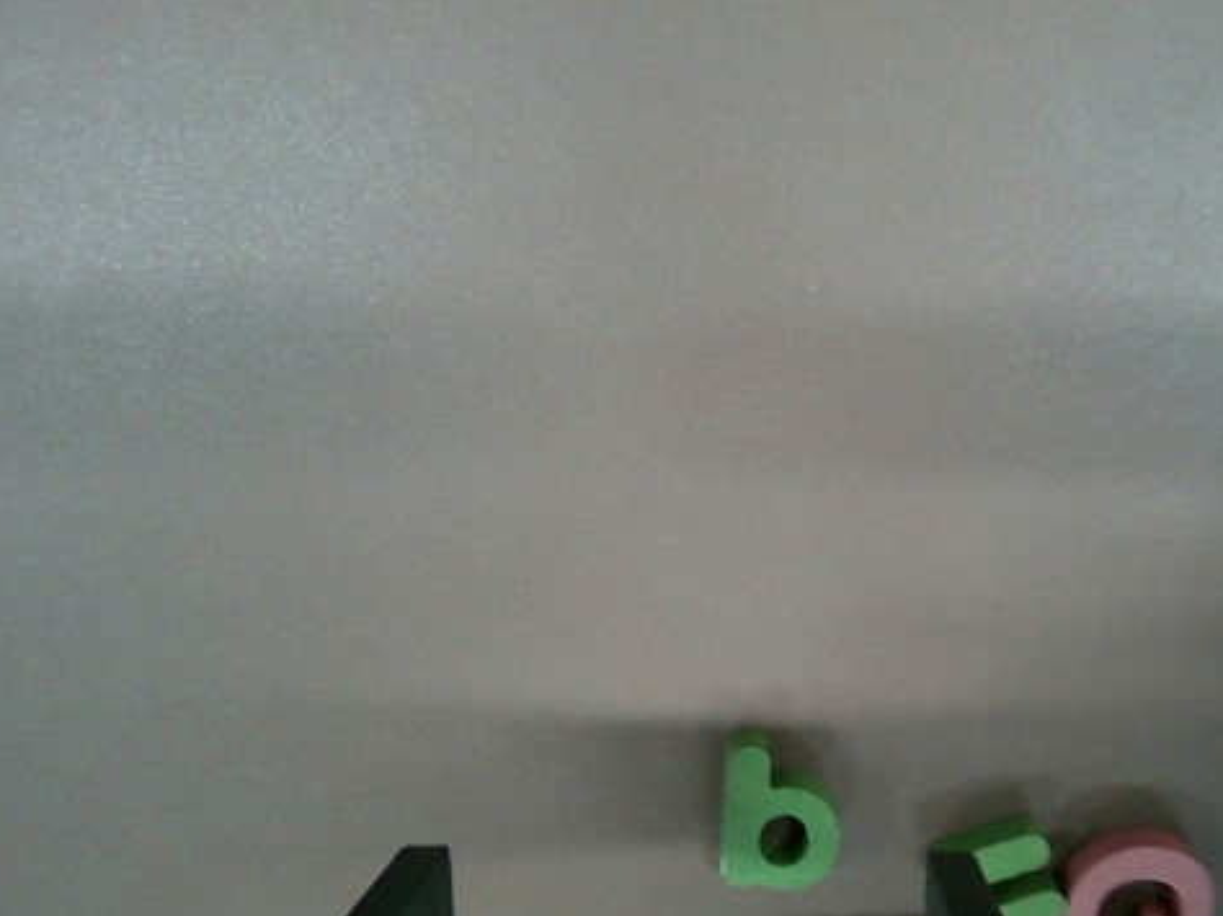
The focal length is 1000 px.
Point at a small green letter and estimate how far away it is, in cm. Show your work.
Location: (777, 842)
Endpoints: (724, 807), (835, 814)
Size in the image = √((835 − 724)² + (814 − 807)²) = 111 px
Physical size ≈ 2.3 cm
Distance = focal length × physical size ÷ size in the image = 1000 × 2.3 ÷ 111 = 20.7 cm
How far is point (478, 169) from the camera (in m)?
0.182
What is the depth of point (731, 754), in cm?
20.3
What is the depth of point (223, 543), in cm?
19.7
